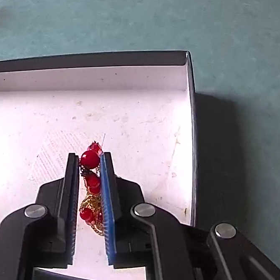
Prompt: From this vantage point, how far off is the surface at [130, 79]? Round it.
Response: 0.22 m

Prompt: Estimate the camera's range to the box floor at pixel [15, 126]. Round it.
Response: 0.22 m

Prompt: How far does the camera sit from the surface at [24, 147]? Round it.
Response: 0.20 m

